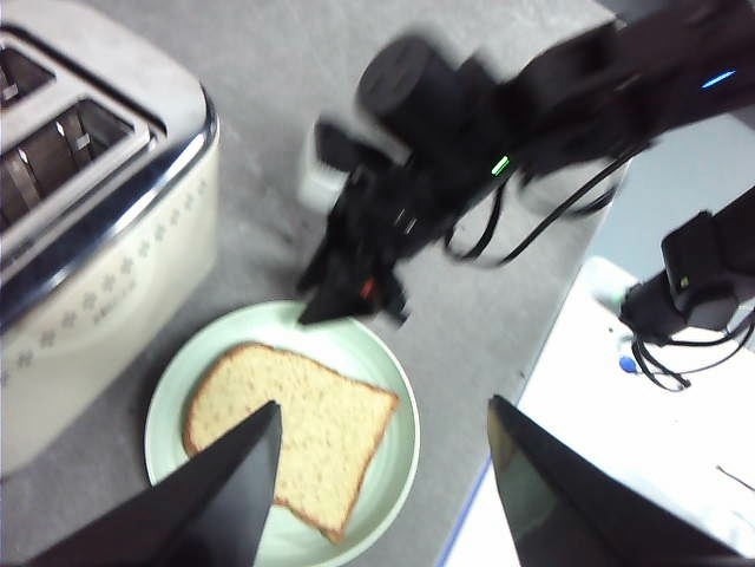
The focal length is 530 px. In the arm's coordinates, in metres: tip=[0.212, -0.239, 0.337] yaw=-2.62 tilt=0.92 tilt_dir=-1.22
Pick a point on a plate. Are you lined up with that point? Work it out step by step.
Plate: at (345, 345)
Going straight down, the gripper lands at: (295, 548)
Offset right in the picture ≈ 0.029 m
Offset up in the picture ≈ 0.157 m
Picture right, in the arm's axes = (cos(yaw), sin(yaw)) = (cos(-2.62), sin(-2.62)) = (-0.867, -0.498)
Picture up, in the arm's axes = (-sin(yaw), cos(yaw)) = (0.498, -0.867)
Move = offset right * picture right + offset up * picture up = 0.029 * (-0.867, -0.498) + 0.157 * (0.498, -0.867) = (0.053, -0.151) m
New position = tip + move = (0.212, -0.239) + (0.053, -0.151) = (0.265, -0.390) m
Length of the move = sqrt(0.053^2 + (-0.151)^2) = 0.160 m
Lined up (within 0.02 m)? 0.160 >= 0.02, so no
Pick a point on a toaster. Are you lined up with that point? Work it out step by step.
Toaster: at (109, 141)
Going straight down, the gripper lands at: (295, 548)
Offset right in the picture ≈ -0.135 m
Offset up in the picture ≈ 0.195 m
Picture right, in the arm's axes = (cos(yaw), sin(yaw)) = (cos(-2.62), sin(-2.62)) = (-0.867, -0.498)
Picture up, in the arm's axes = (-sin(yaw), cos(yaw)) = (0.498, -0.867)
Move = offset right * picture right + offset up * picture up = -0.135 * (-0.867, -0.498) + 0.195 * (0.498, -0.867) = (0.214, -0.102) m
New position = tip + move = (0.212, -0.239) + (0.214, -0.102) = (0.426, -0.341) m
Length of the move = sqrt(0.214^2 + (-0.102)^2) = 0.237 m
Lined up (within 0.02 m)? 0.237 >= 0.02, so no
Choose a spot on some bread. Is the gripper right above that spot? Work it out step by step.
Bread: at (336, 416)
Going straight down, the gripper lands at: (295, 548)
Offset right in the picture ≈ 0.025 m
Offset up in the picture ≈ 0.095 m
Picture right, in the arm's axes = (cos(yaw), sin(yaw)) = (cos(-2.62), sin(-2.62)) = (-0.867, -0.498)
Picture up, in the arm's axes = (-sin(yaw), cos(yaw)) = (0.498, -0.867)
Move = offset right * picture right + offset up * picture up = 0.025 * (-0.867, -0.498) + 0.095 * (0.498, -0.867) = (0.026, -0.095) m
New position = tip + move = (0.212, -0.239) + (0.026, -0.095) = (0.238, -0.334) m
Length of the move = sqrt(0.026^2 + (-0.095)^2) = 0.098 m
Lined up (within 0.02 m)? 0.098 >= 0.02, so no
